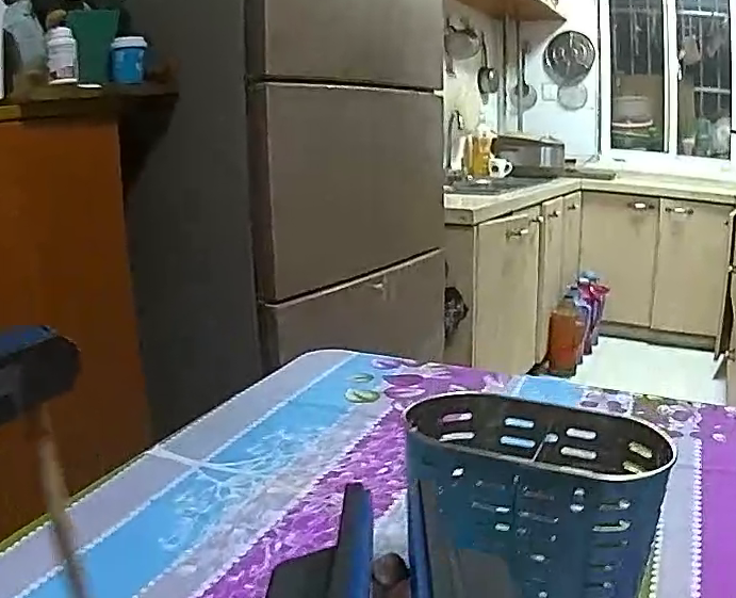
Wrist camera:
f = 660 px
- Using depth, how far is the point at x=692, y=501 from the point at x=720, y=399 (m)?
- 2.21 m
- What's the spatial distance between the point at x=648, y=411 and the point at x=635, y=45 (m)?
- 3.22 m
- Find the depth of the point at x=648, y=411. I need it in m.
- 0.66 m
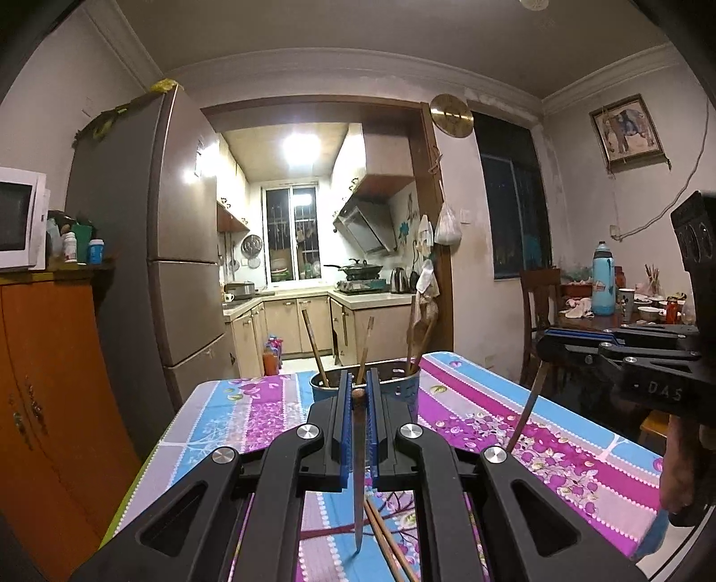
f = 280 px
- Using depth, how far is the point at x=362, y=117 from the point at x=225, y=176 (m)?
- 1.35 m
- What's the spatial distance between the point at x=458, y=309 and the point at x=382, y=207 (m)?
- 1.27 m
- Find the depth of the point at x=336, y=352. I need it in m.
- 3.01 m
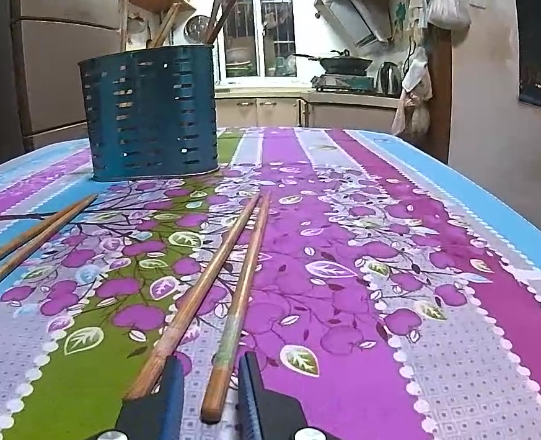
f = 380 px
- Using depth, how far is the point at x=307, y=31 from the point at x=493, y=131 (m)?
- 2.45 m
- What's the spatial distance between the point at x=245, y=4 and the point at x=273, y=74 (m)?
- 0.78 m
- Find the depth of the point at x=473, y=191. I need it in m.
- 0.38 m
